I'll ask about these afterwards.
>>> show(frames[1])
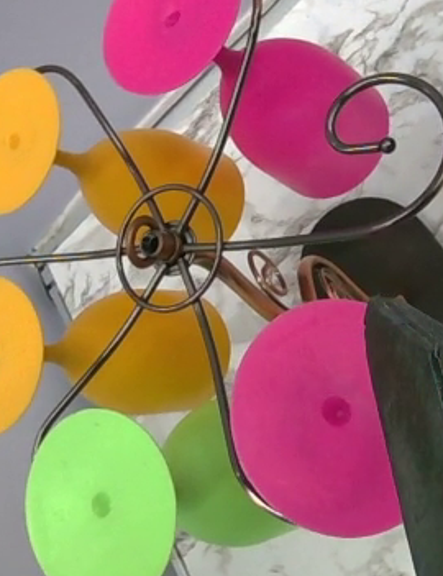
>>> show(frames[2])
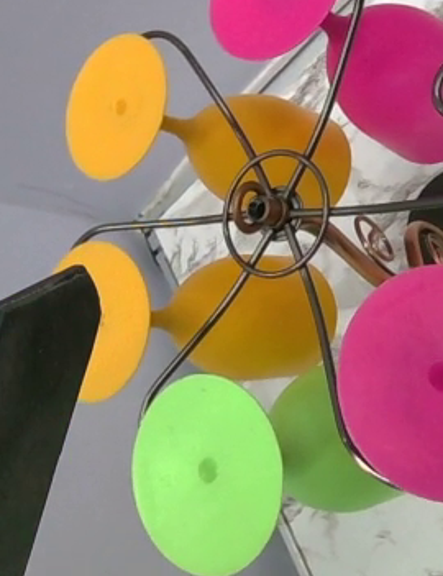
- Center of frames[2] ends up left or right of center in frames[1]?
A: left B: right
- A
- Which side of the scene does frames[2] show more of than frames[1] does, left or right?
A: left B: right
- A
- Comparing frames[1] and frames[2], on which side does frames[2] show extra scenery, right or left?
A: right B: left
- B
